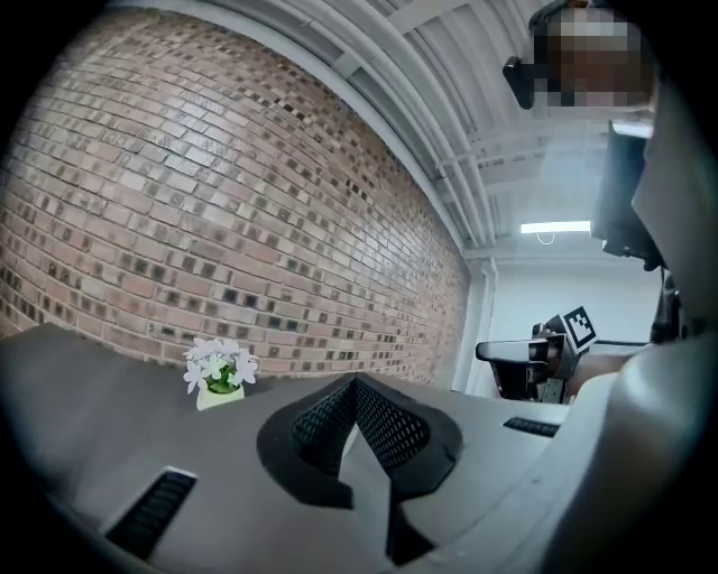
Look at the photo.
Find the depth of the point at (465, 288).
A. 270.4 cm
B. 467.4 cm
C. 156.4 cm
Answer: A
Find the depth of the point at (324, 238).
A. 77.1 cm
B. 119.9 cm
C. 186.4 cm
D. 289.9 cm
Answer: A
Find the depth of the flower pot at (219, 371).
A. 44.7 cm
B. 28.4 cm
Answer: B
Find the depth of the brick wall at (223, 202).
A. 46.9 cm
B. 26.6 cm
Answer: A
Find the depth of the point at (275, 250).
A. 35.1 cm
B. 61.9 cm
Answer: B
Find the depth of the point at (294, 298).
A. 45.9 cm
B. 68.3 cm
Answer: B
